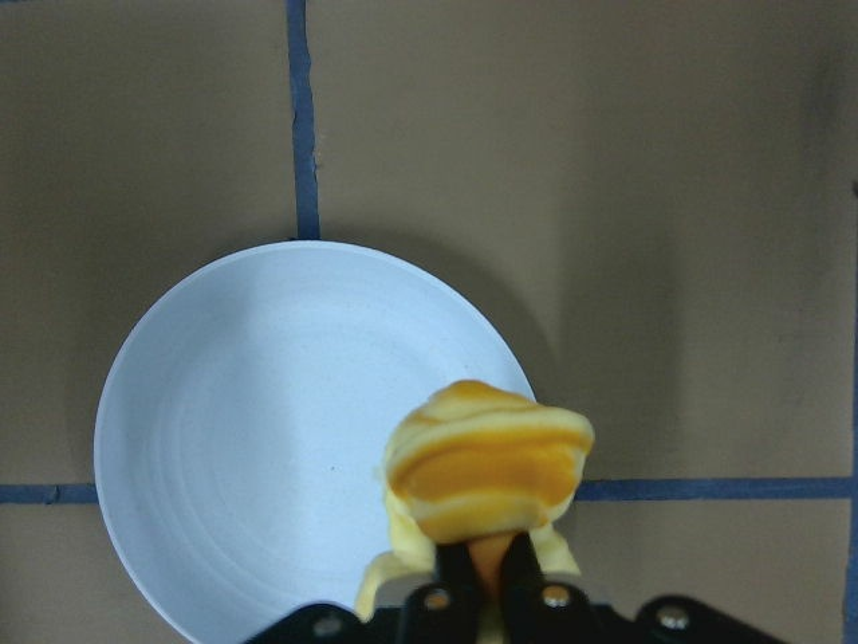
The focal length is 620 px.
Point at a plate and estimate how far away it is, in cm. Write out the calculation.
Position in the image: (260, 388)
Endpoints: (138, 587), (414, 267)
Size in the image = sqrt((414 - 138)^2 + (587 - 267)^2) = 423 px
Physical size ≈ 19.2 cm
Distance from the camera = focal length * physical size / size in the image = 620 * 19.2 / 423 = 28.1 cm
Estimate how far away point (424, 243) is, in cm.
28.2
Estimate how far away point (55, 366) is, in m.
0.304
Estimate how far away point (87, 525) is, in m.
0.314
